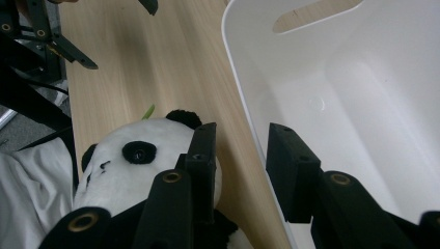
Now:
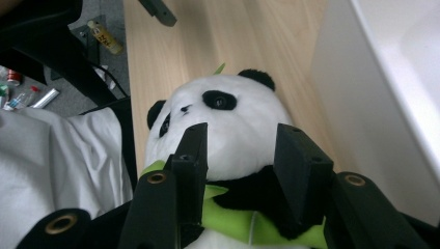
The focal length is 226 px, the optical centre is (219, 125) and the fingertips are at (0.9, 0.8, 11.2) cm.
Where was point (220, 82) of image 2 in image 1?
[143, 131]
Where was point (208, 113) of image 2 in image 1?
[124, 171]
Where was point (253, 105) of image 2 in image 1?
[172, 155]
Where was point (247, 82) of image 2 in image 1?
[171, 128]
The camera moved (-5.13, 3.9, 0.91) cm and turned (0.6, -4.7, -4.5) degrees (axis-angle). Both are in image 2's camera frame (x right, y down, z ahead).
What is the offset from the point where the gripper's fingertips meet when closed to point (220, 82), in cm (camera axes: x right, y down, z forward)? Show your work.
Match in image 1: (143, 131)
Lens distortion: small
Without the rotation = (143, 131) rotated by (-0.6, 4.7, 4.5) degrees = (163, 128)
Disparity in x = 163 − 220 = -57 px
Pixels from centre = 163 − 219 = -56 px
Depth = (focal length × move right − pixels from centre × move ahead) / disparity = (226 × (-5.13) − (-56) × 0.91) / (-57) = (-1159.38 − (-50.96)) / (-57) = -1108.42 / (-57) = 19.4 cm
Right of the camera = (x − centre x) × depth / focal length = (220 − 219) × 19.4 / 226 = 0.1 cm
Down from the camera = (y − centre y) × depth / focal length = (82 − 125) × 19.4 / 226 = -3.7 cm
From the fingertips = (right, down, depth) − fingertips = (0.1, -3.7, 19.4) − (0.9, 0.8, 11.2) = (-0.8, -4.5, 8.2) cm
Between the fingers? no
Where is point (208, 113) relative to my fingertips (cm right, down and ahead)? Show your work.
Match in image 1: (124, 171)
Lens distortion: small
Without the rotation = (124, 171) rotated by (-0.6, 4.7, 4.5) degrees = (142, 165)
Disparity in x = 142 − 208 = -66 px
Pixels from centre = 142 − 219 = -77 px
Depth = (focal length × move right − pixels from centre × move ahead) / disparity = (226 × (-5.13) − (-77) × 0.91) / (-66) = (-1159.38 − (-70.07)) / (-66) = -1089.31 / (-66) = 16.5 cm
Right of the camera = (x − centre x) × depth / focal length = (208 − 219) × 16.5 / 226 = -0.8 cm
Down from the camera = (y − centre y) × depth / focal length = (113 − 125) × 16.5 / 226 = -0.9 cm
From the fingertips = (right, down, depth) − fingertips = (-0.8, -0.9, 16.5) − (0.9, 0.8, 11.2) = (-1.7, -1.7, 5.3) cm
Between the fingers? no
